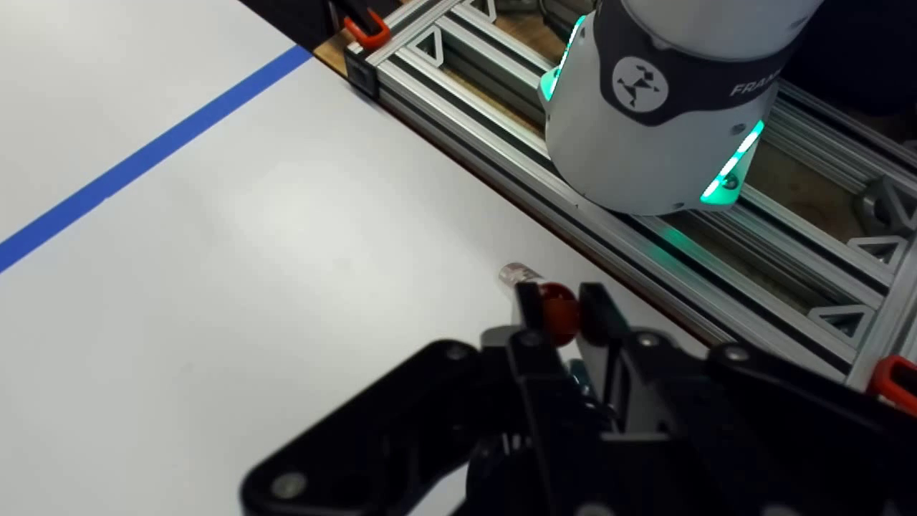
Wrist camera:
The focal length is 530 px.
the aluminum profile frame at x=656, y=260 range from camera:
39.1 cm
